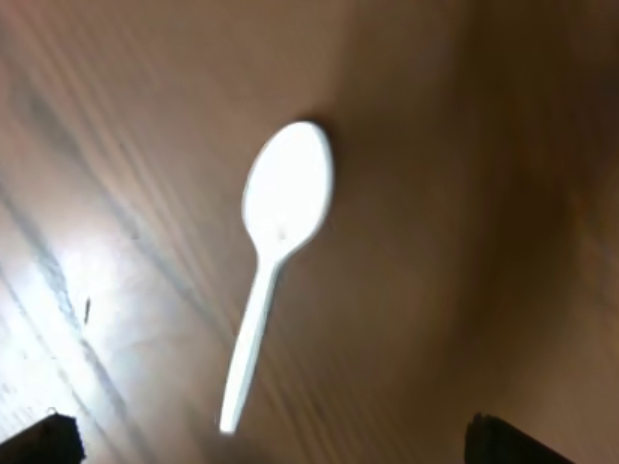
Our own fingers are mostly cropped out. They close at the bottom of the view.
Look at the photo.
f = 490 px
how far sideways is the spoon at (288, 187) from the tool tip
10 mm right
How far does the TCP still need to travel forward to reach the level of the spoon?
about 152 mm
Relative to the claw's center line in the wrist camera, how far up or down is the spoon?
6 mm up
